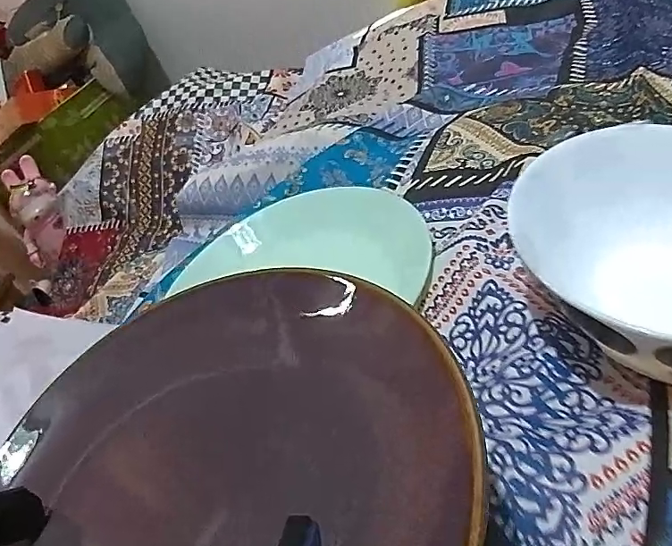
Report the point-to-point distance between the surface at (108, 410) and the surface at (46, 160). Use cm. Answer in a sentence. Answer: The direct distance between the surface at (108, 410) and the surface at (46, 160) works out to 140.0 cm.
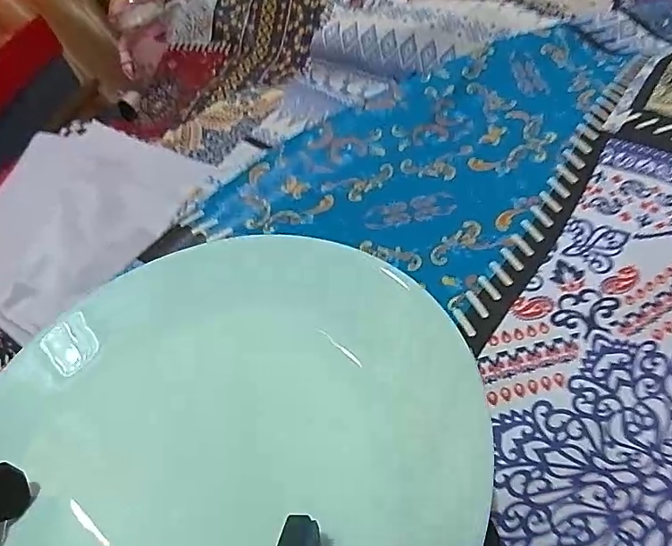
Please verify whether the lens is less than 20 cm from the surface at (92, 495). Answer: Yes
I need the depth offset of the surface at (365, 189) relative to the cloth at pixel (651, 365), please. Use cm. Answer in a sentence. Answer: Along the optical axis, the surface at (365, 189) is offset behind the cloth at pixel (651, 365) by 11.6 cm.
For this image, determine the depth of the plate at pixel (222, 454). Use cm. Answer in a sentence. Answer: The distance from the camera to the plate at pixel (222, 454) is 14.1 cm.
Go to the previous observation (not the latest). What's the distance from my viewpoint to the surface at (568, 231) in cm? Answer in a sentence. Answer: The camera sees the surface at (568, 231) at a depth of 23.4 cm.
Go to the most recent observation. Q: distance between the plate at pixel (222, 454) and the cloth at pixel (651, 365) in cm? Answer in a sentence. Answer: Between the plate at pixel (222, 454) and the cloth at pixel (651, 365), the distance is 14.1 cm.
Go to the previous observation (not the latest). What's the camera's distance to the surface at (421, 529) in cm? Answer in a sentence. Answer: Looking through the camera, the surface at (421, 529) is about 10.5 cm away.
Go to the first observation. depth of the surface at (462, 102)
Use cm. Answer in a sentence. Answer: The surface at (462, 102) lies at roughly 46.2 cm from the camera.
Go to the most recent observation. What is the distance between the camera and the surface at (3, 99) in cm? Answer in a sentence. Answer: The range from the camera to the surface at (3, 99) is 78.7 cm.
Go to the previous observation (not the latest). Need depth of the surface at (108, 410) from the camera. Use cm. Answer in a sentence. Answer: Measured from the camera, the surface at (108, 410) is 19.4 cm away.
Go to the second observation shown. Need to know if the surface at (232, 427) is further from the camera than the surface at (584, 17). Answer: No
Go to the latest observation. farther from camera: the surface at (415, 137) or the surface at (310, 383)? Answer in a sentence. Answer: Between the surface at (415, 137) and the surface at (310, 383), the one lying at greater depth is the surface at (415, 137).
